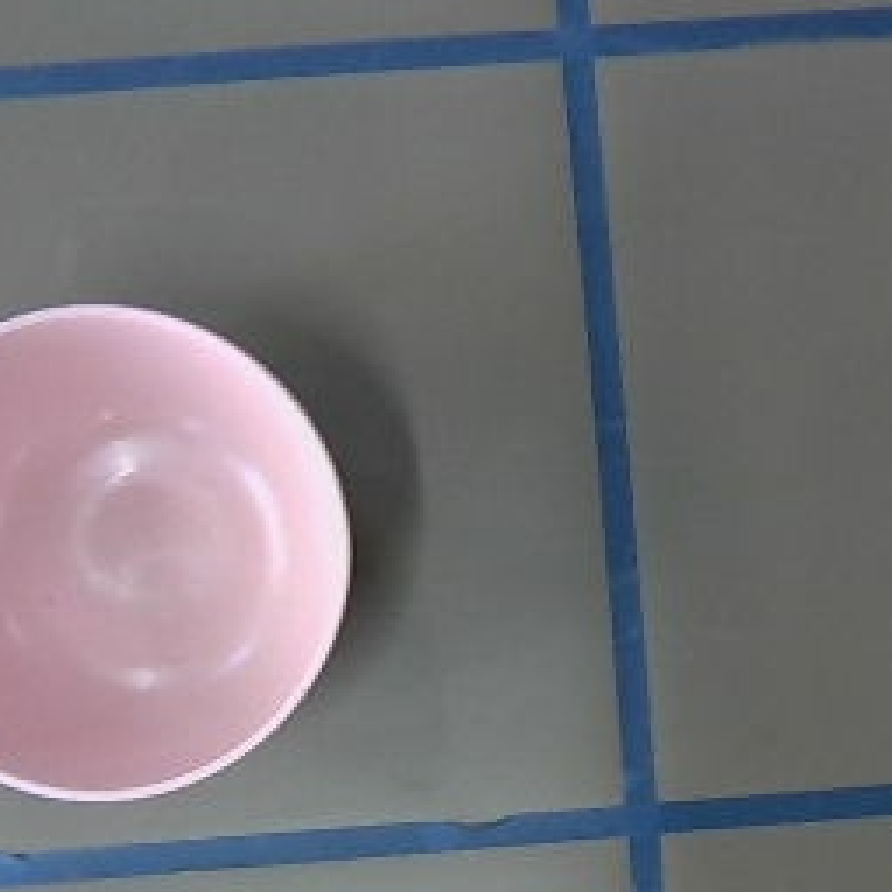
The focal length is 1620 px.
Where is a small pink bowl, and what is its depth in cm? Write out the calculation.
Pixel: (96, 550)
Edges: (97, 306), (97, 799)
Size in pixels = 799 - 306 = 493 px
Real size ~ 13.4 cm
Depth = focal length * real size / size in pixels = 1620 * 13.4 / 493 = 44.0 cm
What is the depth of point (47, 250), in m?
0.490
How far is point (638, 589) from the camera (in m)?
0.495
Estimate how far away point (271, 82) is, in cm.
49.1
